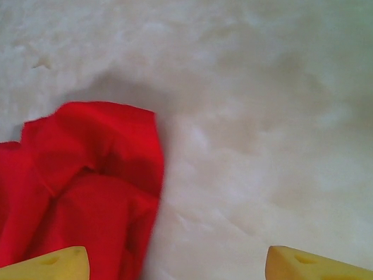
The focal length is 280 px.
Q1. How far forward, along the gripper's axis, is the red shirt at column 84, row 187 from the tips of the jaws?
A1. About 9.0cm

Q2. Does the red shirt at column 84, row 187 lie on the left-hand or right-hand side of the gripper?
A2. Left

